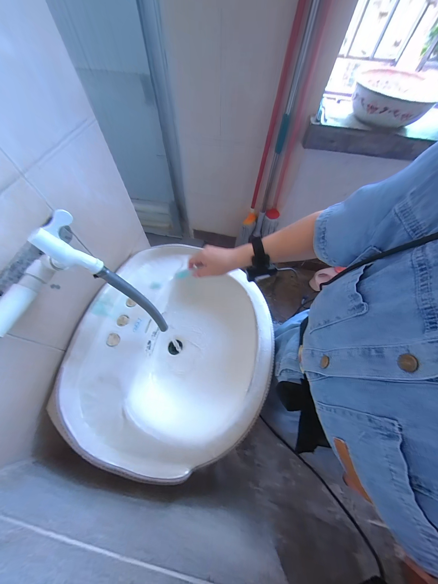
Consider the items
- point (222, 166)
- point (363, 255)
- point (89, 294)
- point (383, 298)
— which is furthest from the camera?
point (222, 166)

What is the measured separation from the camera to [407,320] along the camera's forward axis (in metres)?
0.174

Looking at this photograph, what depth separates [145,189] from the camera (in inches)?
47.62

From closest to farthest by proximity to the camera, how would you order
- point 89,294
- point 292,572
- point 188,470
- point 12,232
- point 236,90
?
point 12,232 < point 188,470 < point 89,294 < point 236,90 < point 292,572

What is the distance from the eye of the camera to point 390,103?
66.1 cm

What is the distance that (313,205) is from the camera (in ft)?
3.625

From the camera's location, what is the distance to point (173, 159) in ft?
3.448

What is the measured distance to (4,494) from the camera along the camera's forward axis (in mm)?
296

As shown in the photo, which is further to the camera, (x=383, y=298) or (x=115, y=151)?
(x=115, y=151)

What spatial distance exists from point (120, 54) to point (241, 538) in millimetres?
1403

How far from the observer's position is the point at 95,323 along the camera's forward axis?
46.3cm

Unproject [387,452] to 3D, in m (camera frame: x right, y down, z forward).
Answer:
(0.142, 0.135, 0.165)

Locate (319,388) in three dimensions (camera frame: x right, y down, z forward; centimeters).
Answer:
(12.3, 11.8, 24.1)

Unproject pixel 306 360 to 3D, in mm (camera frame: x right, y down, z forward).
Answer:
(117, 91, 260)

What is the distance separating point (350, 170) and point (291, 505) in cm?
159.5

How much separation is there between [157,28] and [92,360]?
3.651 feet

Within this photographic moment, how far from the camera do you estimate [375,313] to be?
0.630 feet

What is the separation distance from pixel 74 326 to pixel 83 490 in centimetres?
30.0

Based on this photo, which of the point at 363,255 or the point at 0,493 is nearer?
the point at 363,255

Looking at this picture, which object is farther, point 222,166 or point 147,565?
point 222,166

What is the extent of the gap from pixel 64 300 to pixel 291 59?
1.014m

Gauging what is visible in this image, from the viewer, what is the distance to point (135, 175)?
1120 mm

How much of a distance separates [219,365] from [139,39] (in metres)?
1.165
